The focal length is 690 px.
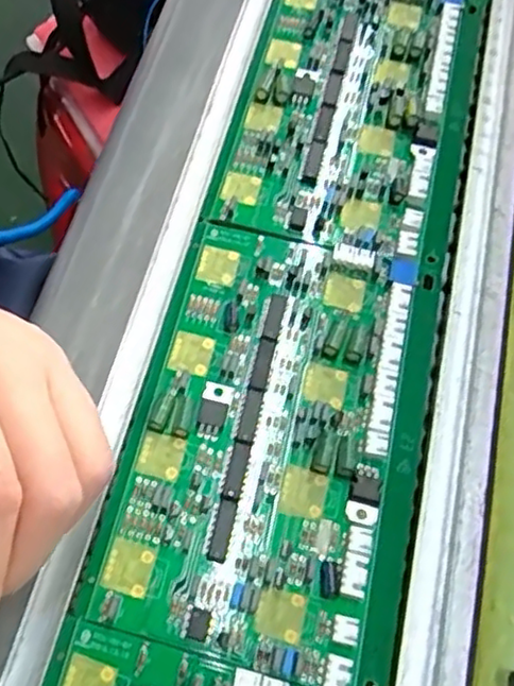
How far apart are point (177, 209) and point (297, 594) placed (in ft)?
0.491

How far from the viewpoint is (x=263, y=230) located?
0.922ft

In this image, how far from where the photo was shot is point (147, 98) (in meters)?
0.289

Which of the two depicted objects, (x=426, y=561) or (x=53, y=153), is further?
(x=53, y=153)

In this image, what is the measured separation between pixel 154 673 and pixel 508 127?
0.251 metres

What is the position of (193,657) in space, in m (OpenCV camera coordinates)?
(-0.020, 0.096, 0.210)

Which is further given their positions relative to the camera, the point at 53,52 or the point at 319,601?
the point at 53,52

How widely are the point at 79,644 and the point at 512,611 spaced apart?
0.429 feet

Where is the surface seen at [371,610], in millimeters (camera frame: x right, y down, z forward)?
(35, 84, 224)

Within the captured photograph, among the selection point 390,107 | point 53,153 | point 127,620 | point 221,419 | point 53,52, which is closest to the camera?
point 127,620

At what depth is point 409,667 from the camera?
0.214 m

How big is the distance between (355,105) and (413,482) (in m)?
0.166

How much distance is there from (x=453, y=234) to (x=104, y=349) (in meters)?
0.150

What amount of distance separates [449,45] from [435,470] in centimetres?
19.8

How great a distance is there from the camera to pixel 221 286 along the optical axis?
0.268 metres

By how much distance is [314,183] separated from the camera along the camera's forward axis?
290mm

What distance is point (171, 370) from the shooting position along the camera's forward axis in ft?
0.825

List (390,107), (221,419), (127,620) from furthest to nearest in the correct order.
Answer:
(390,107)
(221,419)
(127,620)

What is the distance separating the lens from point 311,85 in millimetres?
313

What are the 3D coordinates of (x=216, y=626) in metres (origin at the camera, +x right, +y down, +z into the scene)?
(-0.013, 0.089, 0.216)

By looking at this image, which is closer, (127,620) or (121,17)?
(127,620)

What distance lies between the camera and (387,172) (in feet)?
0.971

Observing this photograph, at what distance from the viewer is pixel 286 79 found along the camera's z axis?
0.313m
